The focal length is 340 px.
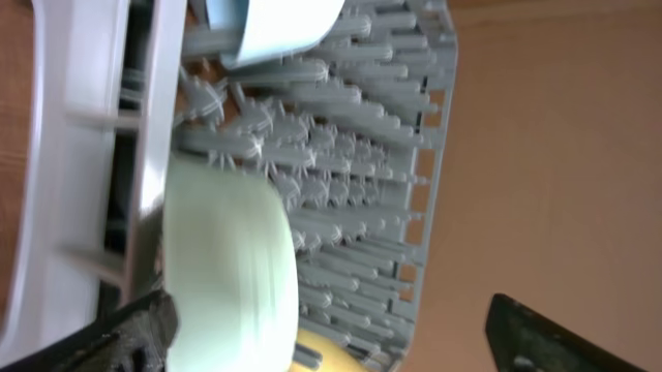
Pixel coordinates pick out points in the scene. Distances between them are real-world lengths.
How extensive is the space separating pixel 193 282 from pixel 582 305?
59.5 centimetres

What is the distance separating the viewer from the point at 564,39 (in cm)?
53.1

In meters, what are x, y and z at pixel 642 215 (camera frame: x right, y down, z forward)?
(0.447, 0.043, 0.472)

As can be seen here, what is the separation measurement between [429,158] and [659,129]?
0.31 m

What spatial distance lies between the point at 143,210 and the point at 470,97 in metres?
0.60

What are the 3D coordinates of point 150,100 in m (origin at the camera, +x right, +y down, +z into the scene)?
(-0.056, -0.026, 0.105)

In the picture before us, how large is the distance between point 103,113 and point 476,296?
0.59 meters

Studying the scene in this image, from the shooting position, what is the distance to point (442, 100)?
1.746 ft

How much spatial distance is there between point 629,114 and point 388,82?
0.37 meters

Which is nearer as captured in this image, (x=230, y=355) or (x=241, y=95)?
(x=230, y=355)

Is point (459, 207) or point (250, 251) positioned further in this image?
point (459, 207)

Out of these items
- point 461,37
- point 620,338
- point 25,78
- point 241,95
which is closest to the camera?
point 25,78

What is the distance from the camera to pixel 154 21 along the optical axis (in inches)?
4.08

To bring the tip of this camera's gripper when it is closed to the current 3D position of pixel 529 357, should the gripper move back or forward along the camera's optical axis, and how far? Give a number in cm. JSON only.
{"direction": "back", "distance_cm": 2.0}

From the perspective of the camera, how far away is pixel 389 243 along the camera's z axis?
50.7cm

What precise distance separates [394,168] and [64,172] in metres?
0.47

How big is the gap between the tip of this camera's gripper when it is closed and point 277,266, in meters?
0.03

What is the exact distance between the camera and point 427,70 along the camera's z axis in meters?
0.53

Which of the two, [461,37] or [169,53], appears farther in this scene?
[461,37]

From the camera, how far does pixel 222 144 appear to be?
0.563 feet

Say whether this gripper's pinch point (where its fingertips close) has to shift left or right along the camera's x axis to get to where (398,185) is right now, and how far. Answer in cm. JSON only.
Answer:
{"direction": "right", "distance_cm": 11.4}

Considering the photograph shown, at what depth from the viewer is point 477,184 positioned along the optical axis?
22.69 inches

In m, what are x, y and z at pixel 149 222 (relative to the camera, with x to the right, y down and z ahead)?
(-0.058, 0.012, 0.109)

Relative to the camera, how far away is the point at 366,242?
1.599 feet

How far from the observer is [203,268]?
0.11 m

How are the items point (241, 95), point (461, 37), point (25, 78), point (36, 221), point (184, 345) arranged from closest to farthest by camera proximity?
point (184, 345) < point (36, 221) < point (25, 78) < point (241, 95) < point (461, 37)

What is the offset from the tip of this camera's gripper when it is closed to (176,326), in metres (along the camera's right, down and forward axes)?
(-0.044, 0.006, 0.002)
